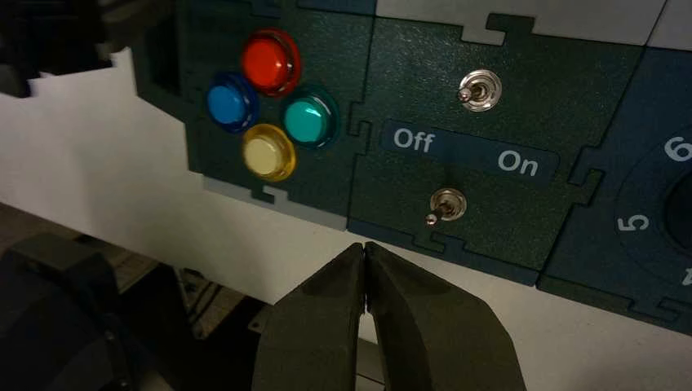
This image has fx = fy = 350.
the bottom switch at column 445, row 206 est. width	2 centimetres
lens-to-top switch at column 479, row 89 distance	14 centimetres
